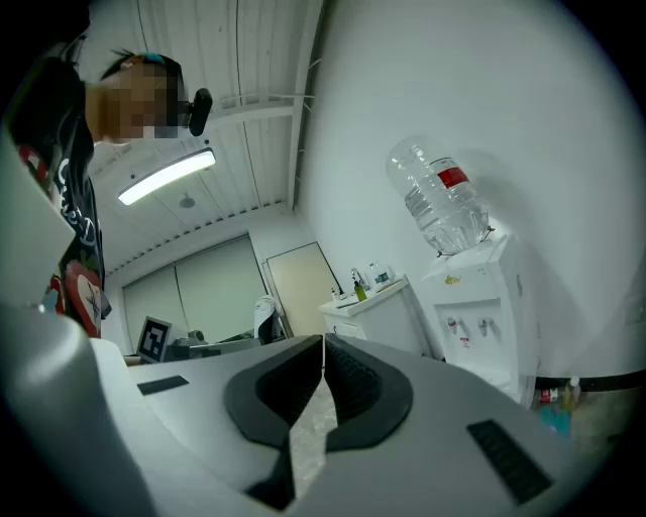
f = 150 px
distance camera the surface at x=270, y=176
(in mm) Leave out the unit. 2047
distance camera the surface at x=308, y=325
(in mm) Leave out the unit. 1840
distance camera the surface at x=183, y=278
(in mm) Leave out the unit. 2028
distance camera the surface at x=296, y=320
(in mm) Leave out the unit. 1841
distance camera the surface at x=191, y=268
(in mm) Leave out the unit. 2113
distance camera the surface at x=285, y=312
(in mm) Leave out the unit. 1858
